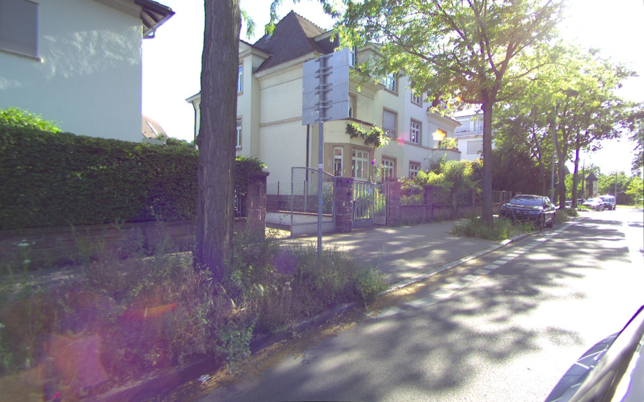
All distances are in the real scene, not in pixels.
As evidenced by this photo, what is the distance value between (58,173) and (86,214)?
78cm

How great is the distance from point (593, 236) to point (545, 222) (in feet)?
9.97

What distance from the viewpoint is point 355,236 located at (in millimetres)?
10090

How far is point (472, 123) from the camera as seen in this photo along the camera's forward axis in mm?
46283

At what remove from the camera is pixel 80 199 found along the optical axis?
18.6 feet

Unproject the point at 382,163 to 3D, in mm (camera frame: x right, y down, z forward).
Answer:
(4376, -2192, 22405)

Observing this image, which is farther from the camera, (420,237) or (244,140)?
(244,140)

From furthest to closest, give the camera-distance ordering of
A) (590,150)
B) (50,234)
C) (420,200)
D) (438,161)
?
(590,150) → (438,161) → (420,200) → (50,234)

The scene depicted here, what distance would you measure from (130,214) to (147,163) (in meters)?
0.99

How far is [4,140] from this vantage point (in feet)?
16.1

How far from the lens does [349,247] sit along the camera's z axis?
8.26 m

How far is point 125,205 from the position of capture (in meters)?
6.22

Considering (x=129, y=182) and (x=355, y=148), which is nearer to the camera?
(x=129, y=182)

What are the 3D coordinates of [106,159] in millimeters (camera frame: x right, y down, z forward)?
(-3821, -655, 6036)

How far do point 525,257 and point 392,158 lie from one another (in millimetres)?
15922

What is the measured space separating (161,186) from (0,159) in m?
2.35

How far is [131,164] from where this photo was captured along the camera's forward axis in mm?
6309

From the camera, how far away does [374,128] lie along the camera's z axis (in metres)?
19.1

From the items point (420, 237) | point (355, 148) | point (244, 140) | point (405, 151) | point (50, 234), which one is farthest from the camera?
point (405, 151)

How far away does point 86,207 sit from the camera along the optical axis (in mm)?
5765

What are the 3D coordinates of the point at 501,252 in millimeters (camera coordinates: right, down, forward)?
(5001, 1439, 9079)

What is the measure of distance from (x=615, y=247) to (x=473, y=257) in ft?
17.8

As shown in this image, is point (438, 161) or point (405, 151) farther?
point (438, 161)
